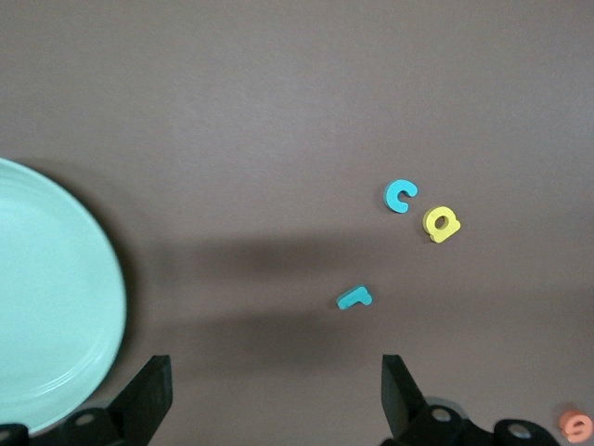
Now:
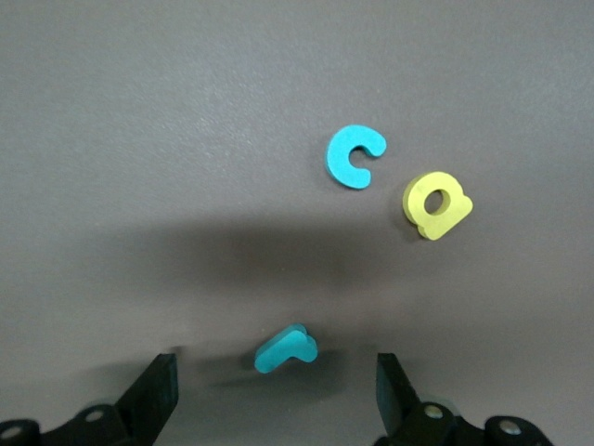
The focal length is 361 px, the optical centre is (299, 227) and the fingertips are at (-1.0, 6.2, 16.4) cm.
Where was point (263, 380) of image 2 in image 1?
[340, 314]
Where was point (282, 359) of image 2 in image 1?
[353, 302]
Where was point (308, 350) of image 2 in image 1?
[367, 298]
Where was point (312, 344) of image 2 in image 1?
[369, 295]
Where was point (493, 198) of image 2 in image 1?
[472, 222]
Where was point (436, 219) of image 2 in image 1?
[440, 232]
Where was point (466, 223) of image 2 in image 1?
[456, 235]
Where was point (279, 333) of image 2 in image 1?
[351, 288]
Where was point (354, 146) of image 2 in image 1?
[400, 190]
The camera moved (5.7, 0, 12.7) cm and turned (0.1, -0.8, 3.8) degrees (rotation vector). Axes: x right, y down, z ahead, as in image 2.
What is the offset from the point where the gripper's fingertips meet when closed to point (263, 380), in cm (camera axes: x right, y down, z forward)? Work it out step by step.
Match in image 1: (340, 314)
Lens distortion: small
With the camera's turn undone = (340, 314) rotated by (-0.1, 0.8, -3.8) degrees = (351, 312)
Disparity in x = 351 − 263 = 88 px
Pixels from centre = 351 − 299 = 52 px
Depth = (focal length × move right − pixels from centre × move ahead) / disparity = (361 × 5.7 − 52 × 12.7) / 88 = (2057.7 − 660.4) / 88 = 1397.3 / 88 = 15.9 cm
Right of the camera = (x − centre x) × depth / focal length = (263 − 299) × 15.9 / 361 = -1.6 cm
Down from the camera = (y − centre y) × depth / focal length = (380 − 227) × 15.9 / 361 = 6.7 cm
Offset = (right, down, depth) − fingertips = (-1.6, 6.7, 15.9) − (-1.0, 6.2, 16.4) = (-0.6, 0.5, -0.5) cm
Between the fingers? yes
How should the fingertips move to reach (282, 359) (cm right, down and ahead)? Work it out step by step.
Match in image 1: (353, 302)
Lens distortion: small
With the camera's turn undone = (353, 302) rotated by (-0.1, 0.8, -3.8) degrees = (363, 299)
Disparity in x = 363 − 282 = 81 px
Pixels from centre = 363 − 299 = 64 px
Depth = (focal length × move right − pixels from centre × move ahead) / disparity = (361 × 5.7 − 64 × 12.7) / 81 = (2057.7 − 812.8) / 81 = 1244.9 / 81 = 15.4 cm
Right of the camera = (x − centre x) × depth / focal length = (282 − 299) × 15.4 / 361 = -0.7 cm
Down from the camera = (y − centre y) × depth / focal length = (359 − 227) × 15.4 / 361 = 5.6 cm
Offset = (right, down, depth) − fingertips = (-0.7, 5.6, 15.4) − (-1.0, 6.2, 16.4) = (0.3, -0.6, -1.0) cm
Between the fingers? yes
